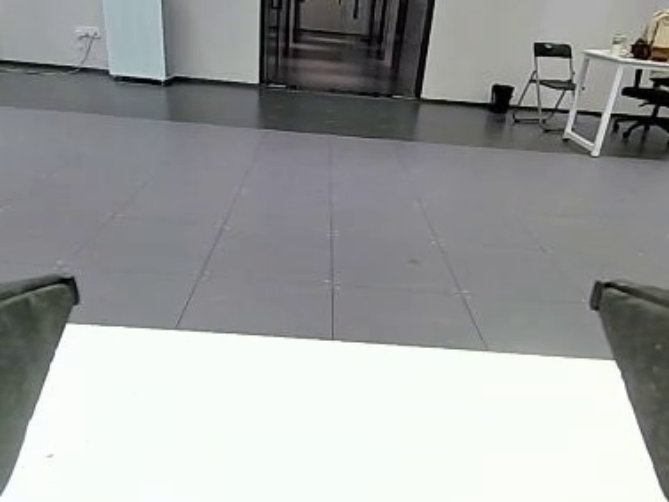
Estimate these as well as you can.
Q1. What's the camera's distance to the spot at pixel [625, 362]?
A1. 88 mm from the camera.

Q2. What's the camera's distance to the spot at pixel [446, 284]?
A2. 1702 mm from the camera.

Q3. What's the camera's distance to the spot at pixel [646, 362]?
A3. 83 mm from the camera.

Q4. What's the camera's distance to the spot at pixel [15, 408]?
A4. 83 mm from the camera.

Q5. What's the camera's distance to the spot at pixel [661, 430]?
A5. 78 mm from the camera.

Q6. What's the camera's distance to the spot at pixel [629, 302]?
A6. 86 mm from the camera.

